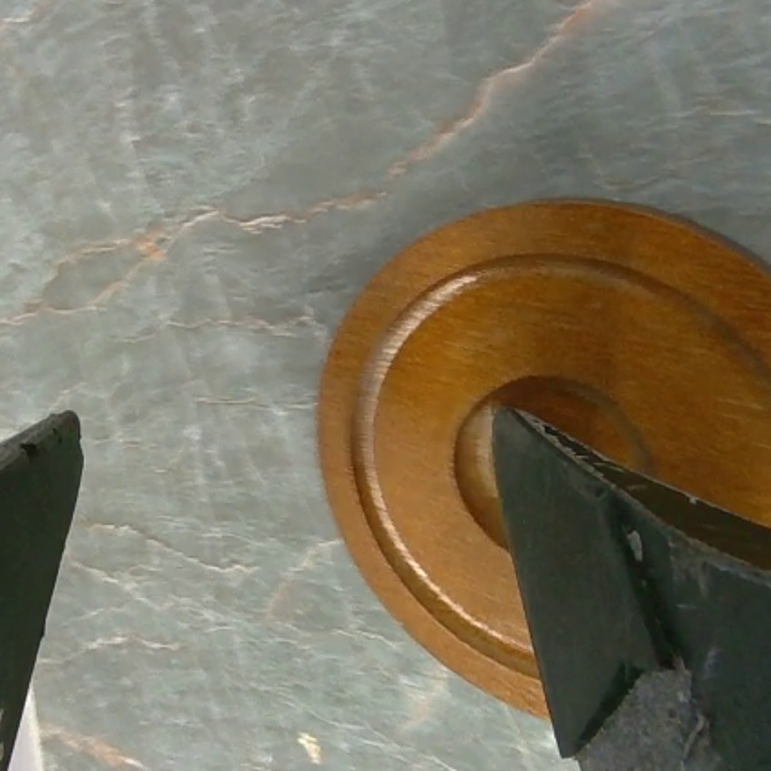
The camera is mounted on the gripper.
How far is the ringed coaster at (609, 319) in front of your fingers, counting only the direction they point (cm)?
0.5 cm
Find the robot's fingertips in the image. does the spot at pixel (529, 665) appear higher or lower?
Lower
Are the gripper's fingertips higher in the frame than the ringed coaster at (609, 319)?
No
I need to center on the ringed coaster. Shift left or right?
Right
